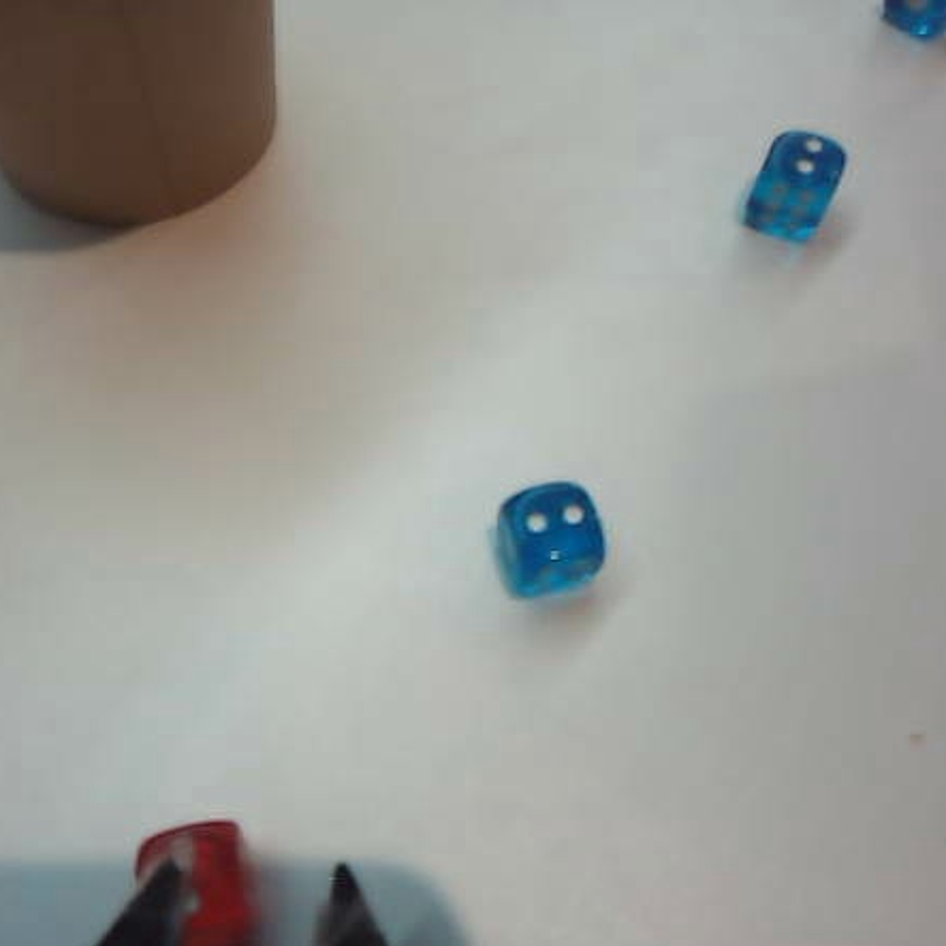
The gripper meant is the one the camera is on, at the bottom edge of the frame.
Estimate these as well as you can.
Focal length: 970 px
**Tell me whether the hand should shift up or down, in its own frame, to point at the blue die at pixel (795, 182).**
up

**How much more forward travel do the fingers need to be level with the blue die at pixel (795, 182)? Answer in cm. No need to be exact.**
9

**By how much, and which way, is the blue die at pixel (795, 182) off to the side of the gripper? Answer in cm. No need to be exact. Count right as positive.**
8

